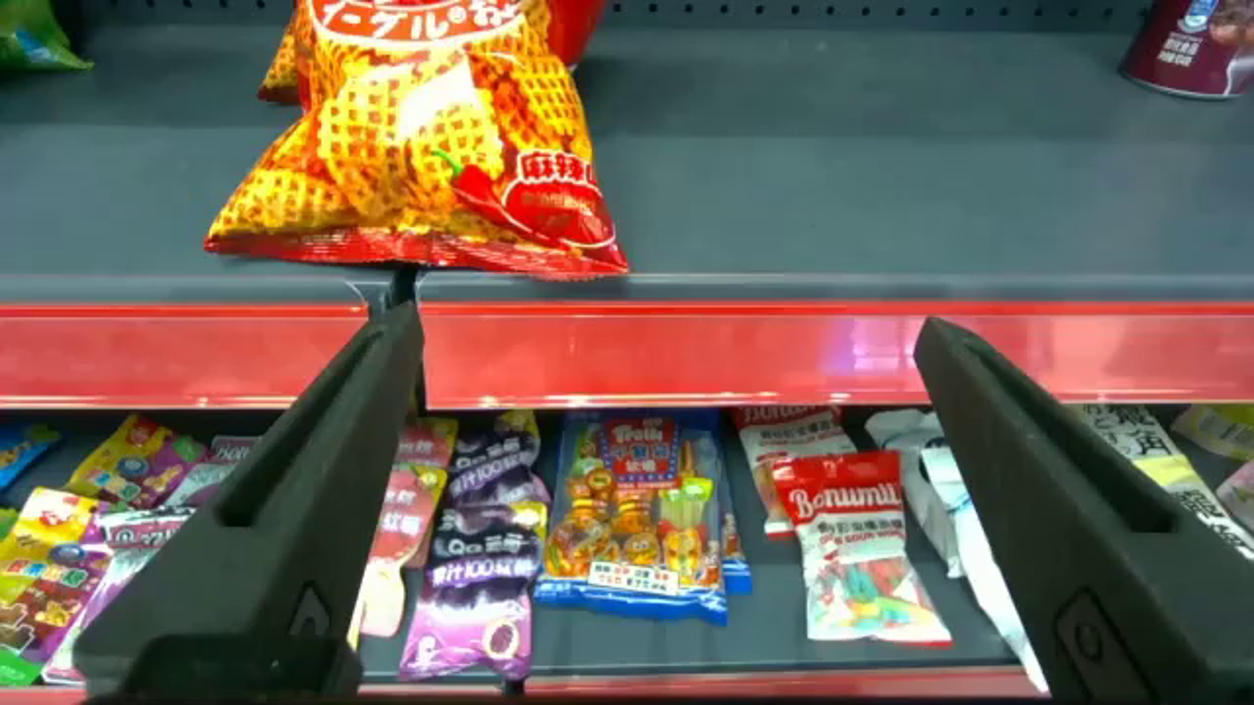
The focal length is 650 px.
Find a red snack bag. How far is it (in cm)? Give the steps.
Position in the image: (868, 604)
Endpoints: (839, 456), (879, 636)
Size in pixels = √((879 − 839)² + (636 − 456)²) = 184 px
True size ≈ 16.1 cm
Distance = focal length × true size ÷ size in pixels = 650 × 16.1 ÷ 184 = 56.9 cm
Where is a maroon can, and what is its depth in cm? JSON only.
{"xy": [1190, 55], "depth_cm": 36.8}
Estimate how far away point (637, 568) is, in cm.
54.3
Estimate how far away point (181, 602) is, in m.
0.068
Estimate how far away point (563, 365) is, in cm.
23.9
